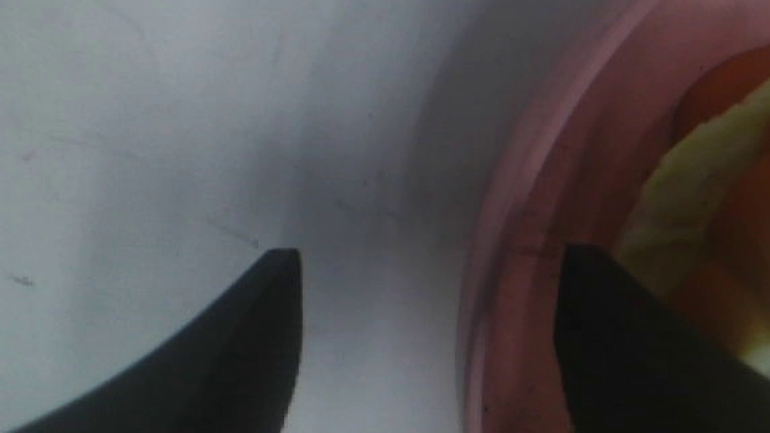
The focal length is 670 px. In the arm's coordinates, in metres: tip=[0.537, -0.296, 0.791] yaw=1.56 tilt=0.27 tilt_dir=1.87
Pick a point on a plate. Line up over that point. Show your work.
Plate: at (539, 203)
Spot straight below the gripper: (390, 220)
Error right in the picture ~ 0.025 m
Error up in the picture ~ 0.011 m
Picture right, in the arm's axes = (cos(yaw), sin(yaw)) = (cos(1.56), sin(1.56)) = (0.011, 1.000)
Picture up, in the arm's axes = (-sin(yaw), cos(yaw)) = (-1.000, 0.011)
Move = error right * picture right + error up * picture up = 0.025 * (0.011, 1.000) + 0.011 * (-1.000, 0.011) = (-0.011, 0.025) m
New position = tip + move = (0.537, -0.296) + (-0.011, 0.025) = (0.526, -0.271) m
Distance to move = sqrt((-0.011)**2 + 0.025**2) = 0.027 m
Lined up already (within 0.02 m)? 0.027 >= 0.02, so no
